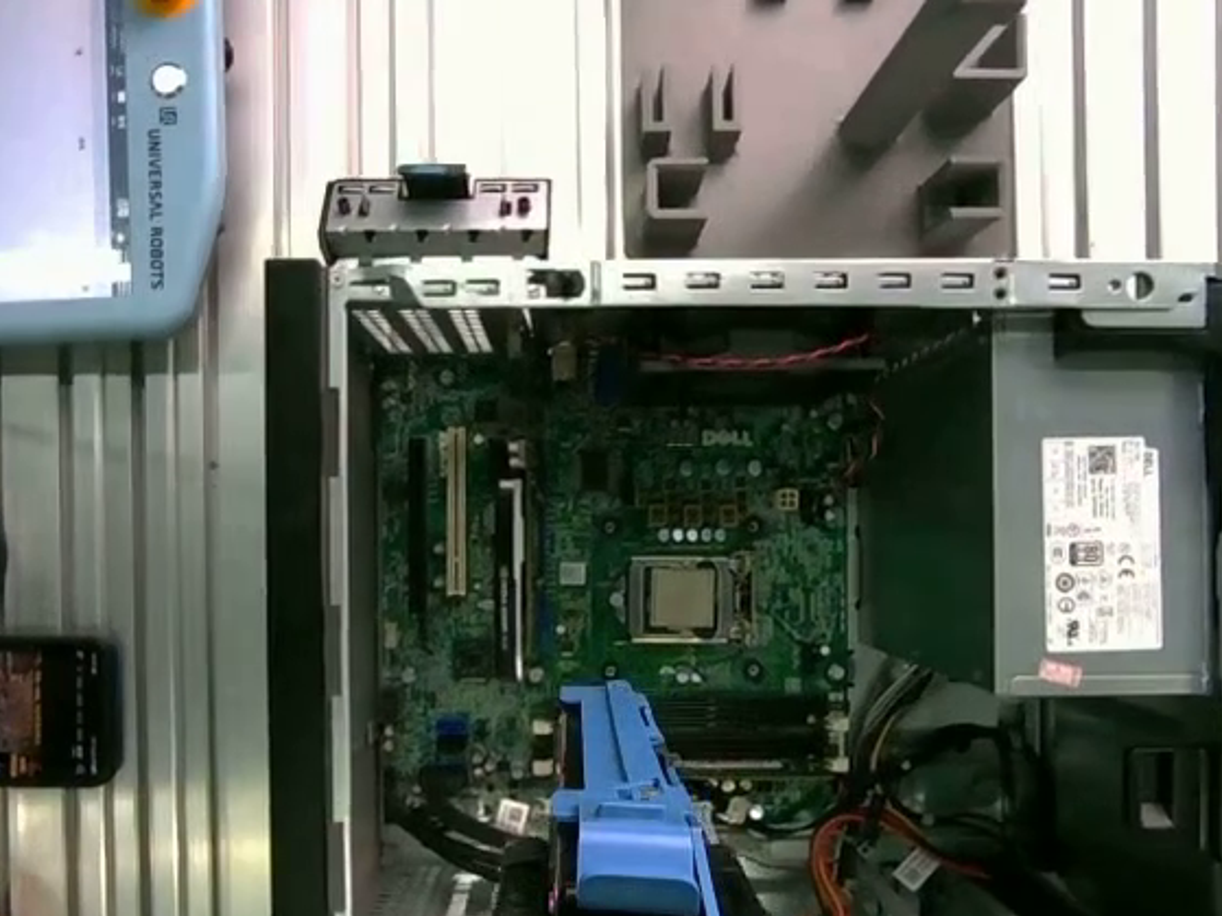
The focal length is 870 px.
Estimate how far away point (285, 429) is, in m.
0.294
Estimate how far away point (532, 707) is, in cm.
44.8
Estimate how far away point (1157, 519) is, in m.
0.310
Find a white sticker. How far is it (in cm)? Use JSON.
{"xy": [1102, 558], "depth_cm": 31.0}
